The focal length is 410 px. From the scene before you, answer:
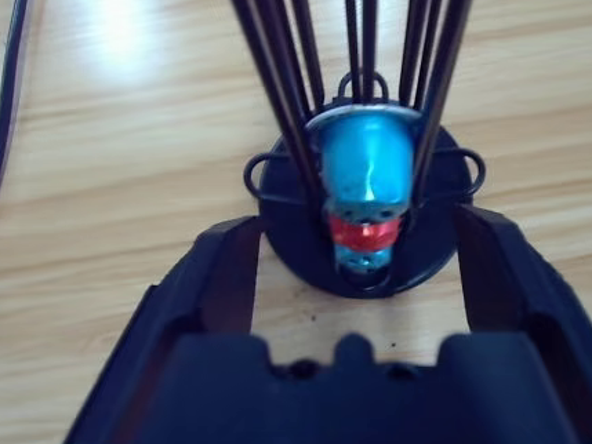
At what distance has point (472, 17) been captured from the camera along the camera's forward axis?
0.241m

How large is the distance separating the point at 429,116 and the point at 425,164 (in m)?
0.019

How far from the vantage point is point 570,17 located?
23.1cm

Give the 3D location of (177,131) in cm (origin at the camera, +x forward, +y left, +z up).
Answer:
(24.8, 6.7, 5.1)

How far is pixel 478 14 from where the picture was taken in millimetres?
241

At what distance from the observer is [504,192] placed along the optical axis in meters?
0.205

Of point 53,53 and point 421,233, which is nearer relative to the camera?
point 421,233

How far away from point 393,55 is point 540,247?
5.45 inches

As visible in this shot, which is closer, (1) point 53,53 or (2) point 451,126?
(2) point 451,126

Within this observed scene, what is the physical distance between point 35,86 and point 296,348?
225mm

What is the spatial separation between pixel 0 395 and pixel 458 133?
27.0 cm

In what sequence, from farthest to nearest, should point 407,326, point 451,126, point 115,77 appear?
point 115,77 → point 451,126 → point 407,326

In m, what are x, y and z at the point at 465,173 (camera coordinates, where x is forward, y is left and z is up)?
(0.204, -0.088, 0.026)

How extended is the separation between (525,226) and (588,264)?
35 mm

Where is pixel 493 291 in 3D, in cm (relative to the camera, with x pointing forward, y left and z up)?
(8.6, -4.4, -1.6)

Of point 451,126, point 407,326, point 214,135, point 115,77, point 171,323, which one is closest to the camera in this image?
point 171,323

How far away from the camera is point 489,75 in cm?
22.8

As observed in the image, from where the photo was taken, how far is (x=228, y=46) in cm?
26.1

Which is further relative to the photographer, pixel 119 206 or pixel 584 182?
pixel 119 206

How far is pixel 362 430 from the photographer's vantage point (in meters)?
0.046

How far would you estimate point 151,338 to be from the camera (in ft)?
0.250

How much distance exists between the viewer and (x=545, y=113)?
0.215 meters

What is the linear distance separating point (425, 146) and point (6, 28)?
0.301 metres
